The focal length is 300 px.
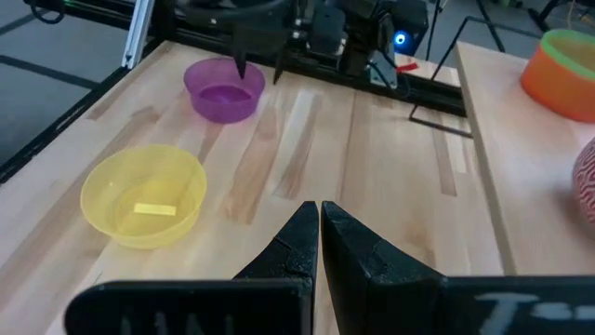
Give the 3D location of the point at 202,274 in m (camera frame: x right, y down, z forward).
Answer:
(-0.095, 0.108, 0.303)

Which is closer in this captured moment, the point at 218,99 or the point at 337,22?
the point at 337,22

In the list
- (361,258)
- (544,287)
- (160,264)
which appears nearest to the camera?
(544,287)

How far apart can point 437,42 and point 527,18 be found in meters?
1.56

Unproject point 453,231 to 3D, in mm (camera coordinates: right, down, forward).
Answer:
(203, 83, 390)

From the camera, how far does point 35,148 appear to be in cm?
36.2

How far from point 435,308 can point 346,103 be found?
1.685 feet

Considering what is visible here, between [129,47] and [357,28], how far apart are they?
379 mm

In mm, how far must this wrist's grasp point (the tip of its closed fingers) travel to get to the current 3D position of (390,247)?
39

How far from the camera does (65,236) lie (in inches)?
11.92

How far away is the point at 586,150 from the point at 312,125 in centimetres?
32.1

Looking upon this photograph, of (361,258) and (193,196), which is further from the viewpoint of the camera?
(193,196)

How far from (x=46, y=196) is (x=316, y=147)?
0.33 metres

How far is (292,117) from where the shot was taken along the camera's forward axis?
0.48 metres

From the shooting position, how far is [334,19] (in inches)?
12.96

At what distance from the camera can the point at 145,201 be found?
34.5cm

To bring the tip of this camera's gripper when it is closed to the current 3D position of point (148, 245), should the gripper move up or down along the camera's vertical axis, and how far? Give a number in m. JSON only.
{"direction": "down", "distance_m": 0.061}

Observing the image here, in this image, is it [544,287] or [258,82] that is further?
[258,82]

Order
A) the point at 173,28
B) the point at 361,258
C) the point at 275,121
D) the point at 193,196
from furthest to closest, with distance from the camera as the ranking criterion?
the point at 173,28 → the point at 275,121 → the point at 193,196 → the point at 361,258

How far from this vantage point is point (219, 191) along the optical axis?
1.218 feet

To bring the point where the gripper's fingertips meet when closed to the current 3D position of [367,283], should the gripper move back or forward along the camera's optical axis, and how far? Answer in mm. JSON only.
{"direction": "back", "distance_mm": 48}

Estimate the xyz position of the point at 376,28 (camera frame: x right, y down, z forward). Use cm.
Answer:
(12.9, -22.5, 49.0)

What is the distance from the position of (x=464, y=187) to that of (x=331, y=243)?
0.43 metres

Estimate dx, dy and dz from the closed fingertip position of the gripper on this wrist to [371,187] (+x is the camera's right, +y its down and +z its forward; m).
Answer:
(0.092, 0.010, 0.307)

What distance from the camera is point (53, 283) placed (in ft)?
0.90

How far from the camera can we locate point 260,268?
0.203 ft

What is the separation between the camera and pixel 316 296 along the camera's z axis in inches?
11.92
